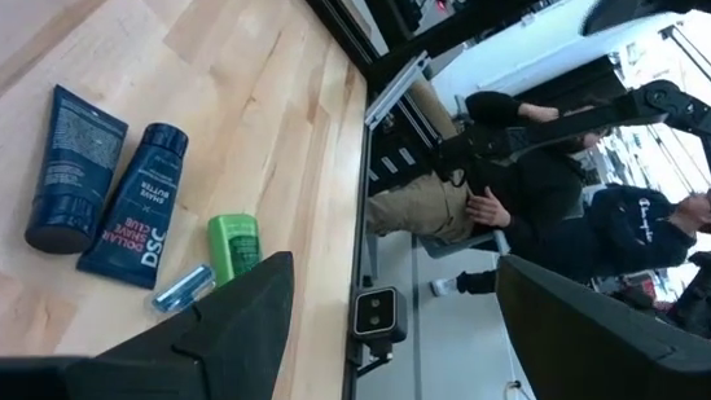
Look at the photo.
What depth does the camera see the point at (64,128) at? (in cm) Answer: Around 23.1 centimetres
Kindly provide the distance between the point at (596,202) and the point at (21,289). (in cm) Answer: Around 238.2 centimetres
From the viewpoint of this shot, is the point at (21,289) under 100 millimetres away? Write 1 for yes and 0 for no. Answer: 0
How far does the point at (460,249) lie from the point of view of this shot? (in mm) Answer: Around 1694 millimetres
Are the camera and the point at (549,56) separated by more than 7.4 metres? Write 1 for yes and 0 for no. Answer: 0
